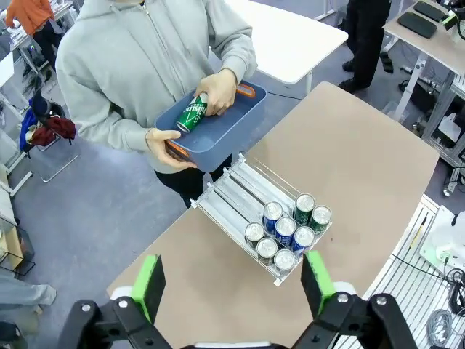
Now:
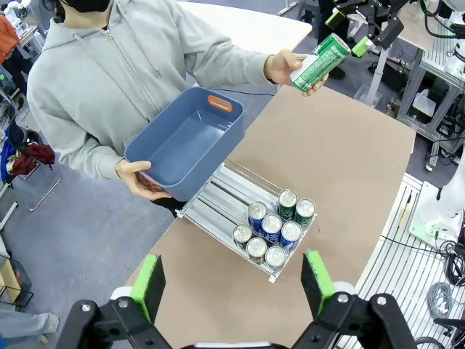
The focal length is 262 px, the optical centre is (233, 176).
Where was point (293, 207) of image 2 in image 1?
[310, 213]
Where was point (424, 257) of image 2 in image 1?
[431, 282]
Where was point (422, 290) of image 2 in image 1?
[424, 315]
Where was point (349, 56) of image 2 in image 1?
[381, 70]
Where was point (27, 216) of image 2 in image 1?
[40, 186]
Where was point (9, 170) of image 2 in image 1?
[28, 139]
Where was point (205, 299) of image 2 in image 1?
[207, 293]
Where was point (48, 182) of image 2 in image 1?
[65, 157]
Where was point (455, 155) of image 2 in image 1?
out of view
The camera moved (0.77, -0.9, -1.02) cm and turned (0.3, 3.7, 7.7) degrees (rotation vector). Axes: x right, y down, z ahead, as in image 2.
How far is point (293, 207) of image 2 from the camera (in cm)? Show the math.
In image 1: (310, 213)
Lens distortion: small
Without the rotation = (310, 213) rotated by (-0.3, -3.7, -7.7) degrees = (296, 204)
Disparity in x = 296 - 293 = 3 px, too small to triangulate
Depth by eye ≈ 68.0 cm
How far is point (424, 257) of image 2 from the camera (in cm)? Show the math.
In image 1: (431, 282)
Lens distortion: too large to triangulate
Depth by eye ≈ 76.6 cm
